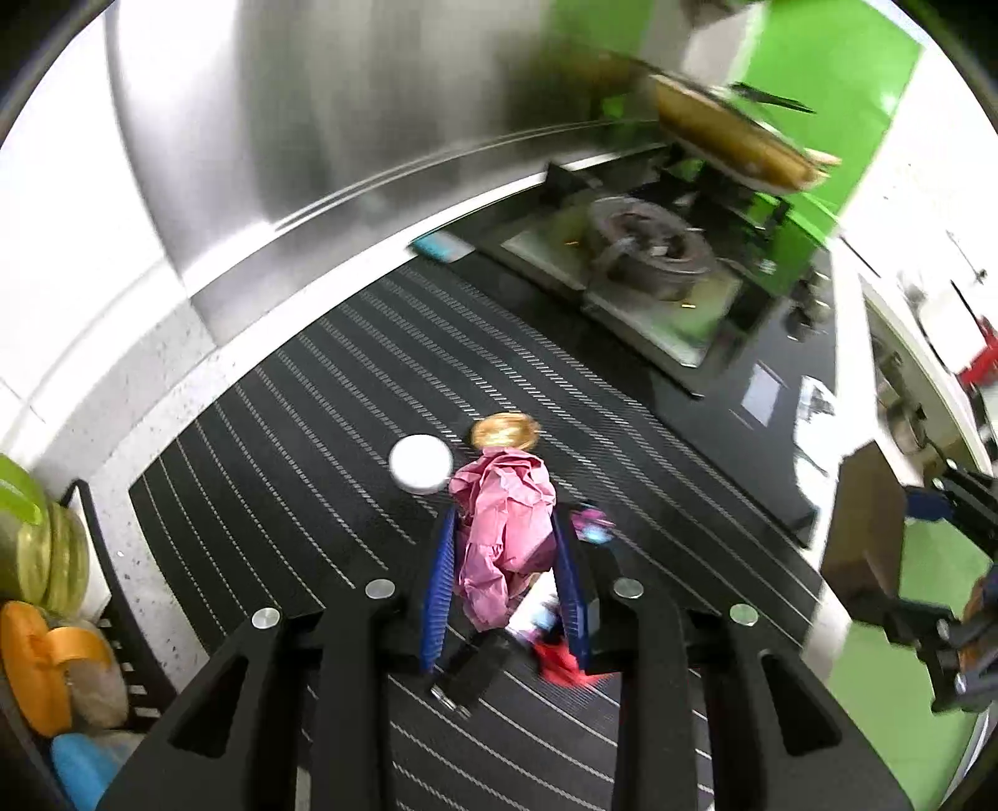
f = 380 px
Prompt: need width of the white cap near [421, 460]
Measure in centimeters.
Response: 3.5 centimeters

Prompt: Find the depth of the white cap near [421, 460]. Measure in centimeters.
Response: 20.3 centimeters

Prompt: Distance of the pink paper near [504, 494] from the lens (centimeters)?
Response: 10.7 centimeters

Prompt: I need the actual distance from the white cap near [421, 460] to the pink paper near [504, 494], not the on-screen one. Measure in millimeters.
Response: 106 millimeters

